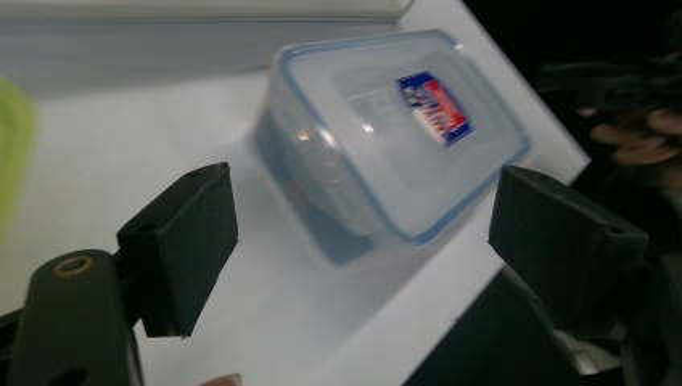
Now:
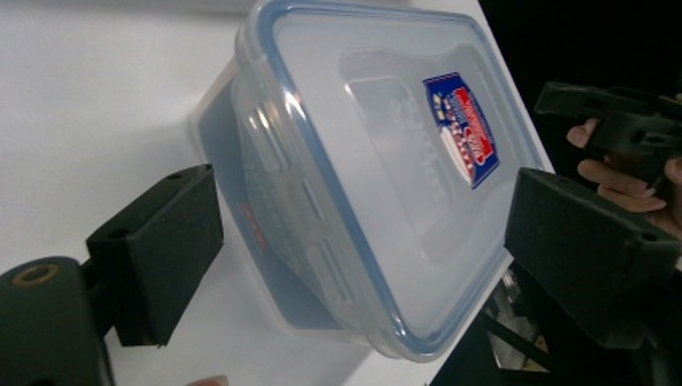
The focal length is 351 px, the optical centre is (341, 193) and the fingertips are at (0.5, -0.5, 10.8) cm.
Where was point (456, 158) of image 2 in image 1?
[426, 127]
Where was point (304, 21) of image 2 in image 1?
[307, 58]
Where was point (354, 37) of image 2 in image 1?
[341, 62]
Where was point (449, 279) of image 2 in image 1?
[432, 203]
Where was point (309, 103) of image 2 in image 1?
[316, 105]
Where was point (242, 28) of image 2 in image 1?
[270, 70]
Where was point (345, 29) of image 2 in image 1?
[334, 58]
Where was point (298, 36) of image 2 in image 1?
[304, 67]
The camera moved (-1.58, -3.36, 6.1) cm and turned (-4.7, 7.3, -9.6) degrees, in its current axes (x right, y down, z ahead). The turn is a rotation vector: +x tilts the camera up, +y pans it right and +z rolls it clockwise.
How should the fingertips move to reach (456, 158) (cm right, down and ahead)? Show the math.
Same point in image 1: (426, 127)
Lens distortion: small
With the camera's turn undone = (426, 127) rotated by (4.7, -7.3, 9.6) degrees = (393, 110)
Shift in x = 393 − 456 = -63 px
Pixels from centre = 393 − 341 = 52 px
Depth = (focal length × move right − pixels from centre × move ahead) / shift = (351 × (-1.58) − 52 × 6.1) / (-63) = (-554.58 − 317.2) / (-63) = -871.78 / (-63) = 13.8 cm
Right of the camera = (x − centre x) × depth / focal length = (456 − 341) × 13.8 / 351 = 4.5 cm
Down from the camera = (y − centre y) × depth / focal length = (158 − 193) × 13.8 / 351 = -1.4 cm
Offset = (right, down, depth) − fingertips = (4.5, -1.4, 13.8) − (0.5, -0.5, 10.8) = (4.0, -0.9, 3.0) cm
Between the fingers? no
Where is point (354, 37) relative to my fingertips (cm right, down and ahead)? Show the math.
Same point in image 1: (341, 62)
Lens distortion: small
With the camera's turn undone = (341, 62) rotated by (4.7, -7.3, 9.6) degrees = (321, 26)
Shift in x = 321 − 354 = -33 px
Pixels from centre = 321 − 341 = -20 px
Depth = (focal length × move right − pixels from centre × move ahead) / shift = (351 × (-1.58) − (-20) × 6.1) / (-33) = (-554.58 − (-122)) / (-33) = -432.58 / (-33) = 13.1 cm
Right of the camera = (x − centre x) × depth / focal length = (354 − 341) × 13.1 / 351 = 0.5 cm
Down from the camera = (y − centre y) × depth / focal length = (37 − 193) × 13.1 / 351 = -5.8 cm
Offset = (right, down, depth) − fingertips = (0.5, -5.8, 13.1) − (0.5, -0.5, 10.8) = (0.0, -5.3, 2.3) cm
Between the fingers? no
